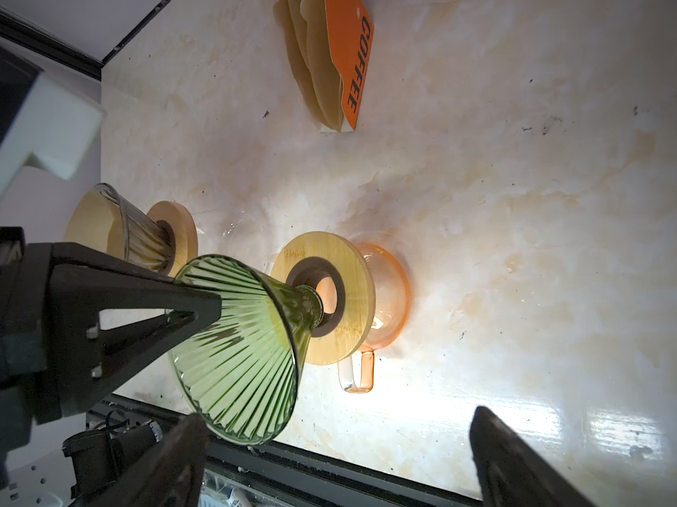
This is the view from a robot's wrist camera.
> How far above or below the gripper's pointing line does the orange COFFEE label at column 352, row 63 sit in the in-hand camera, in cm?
up: 11.2 cm
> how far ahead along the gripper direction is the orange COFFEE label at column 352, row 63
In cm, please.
about 28.9 cm
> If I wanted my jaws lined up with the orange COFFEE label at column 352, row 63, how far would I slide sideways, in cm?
right: 1.9 cm
